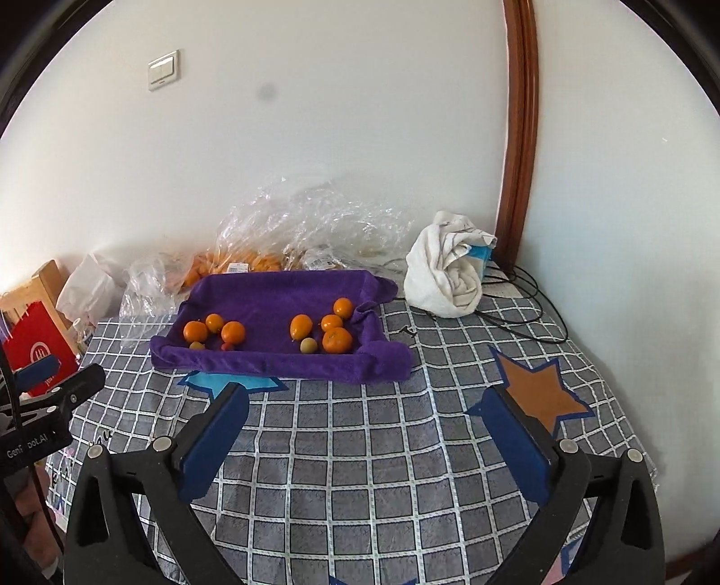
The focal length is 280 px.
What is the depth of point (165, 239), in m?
0.571
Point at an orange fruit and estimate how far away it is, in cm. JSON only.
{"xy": [336, 340], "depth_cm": 37.3}
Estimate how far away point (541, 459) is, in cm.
6.0
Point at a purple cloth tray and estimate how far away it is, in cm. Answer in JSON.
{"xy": [263, 301], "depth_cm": 48.7}
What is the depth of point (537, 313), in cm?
45.7
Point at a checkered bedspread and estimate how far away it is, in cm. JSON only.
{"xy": [363, 484], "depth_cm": 24.3}
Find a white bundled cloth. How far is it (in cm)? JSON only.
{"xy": [443, 281], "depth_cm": 42.1}
